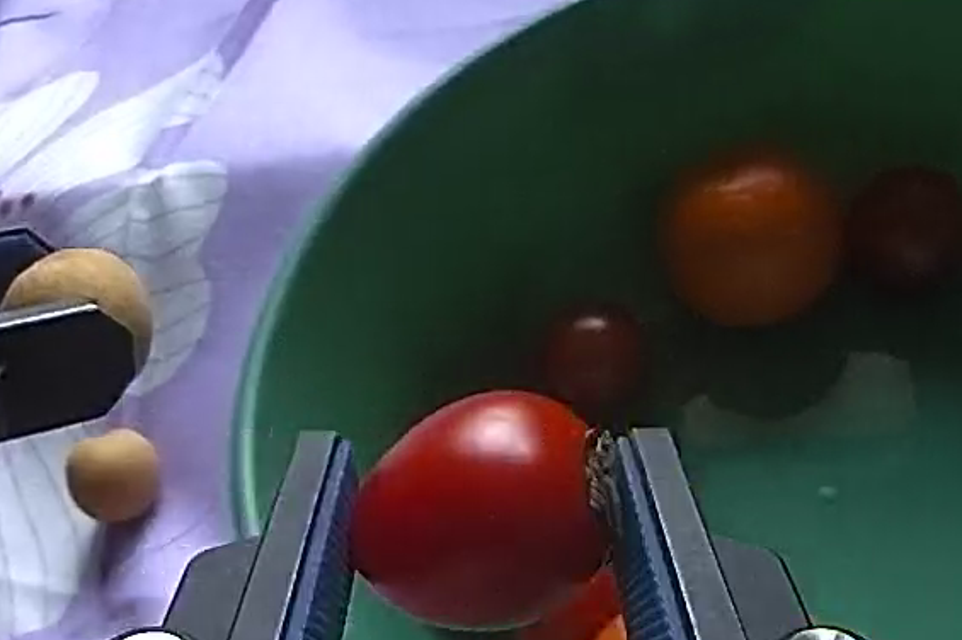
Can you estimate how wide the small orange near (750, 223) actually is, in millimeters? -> 43 millimeters
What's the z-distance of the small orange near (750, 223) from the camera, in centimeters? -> 23.0 centimeters
